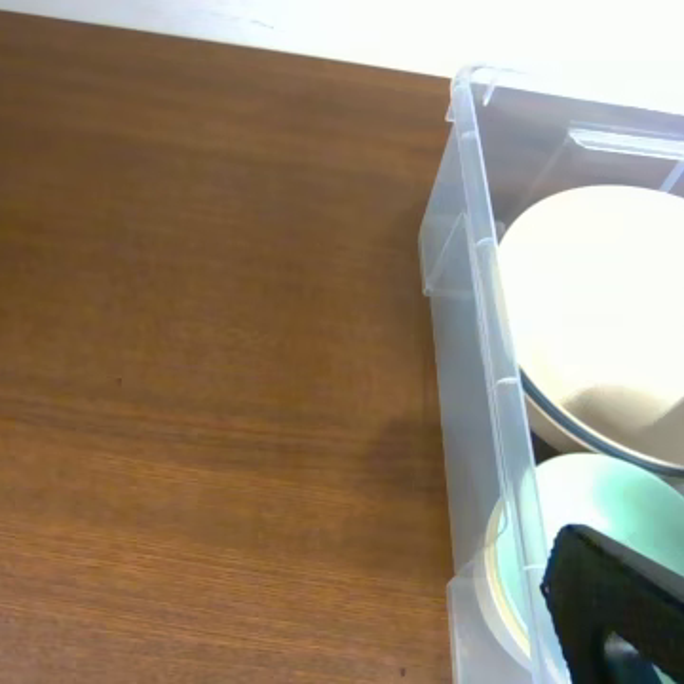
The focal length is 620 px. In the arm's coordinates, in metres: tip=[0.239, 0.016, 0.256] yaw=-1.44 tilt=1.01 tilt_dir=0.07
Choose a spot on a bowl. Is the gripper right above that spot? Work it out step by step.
Bowl: at (673, 342)
Where the gripper would land: (212, 671)
Offset right in the image ≈ 0.315 m
Offset up in the image ≈ 0.207 m
Image right, in the arm's axes = (cos(yaw), sin(yaw)) = (cos(-1.44), sin(-1.44)) = (0.130, -0.991)
Image up, in the arm's axes = (-sin(yaw), cos(yaw)) = (0.991, 0.130)
Move = offset right × image right + offset up × image up = 0.315 × (0.130, -0.991) + 0.207 × (0.991, 0.130) = (0.246, -0.285) m
Target = tip + move = (0.239, 0.016) + (0.246, -0.285) = (0.485, -0.269) m
Length of the move = √(0.246² + (-0.285)²) = 0.376 m
Lined up (within 0.02 m)? 0.376 ≥ 0.02, so no
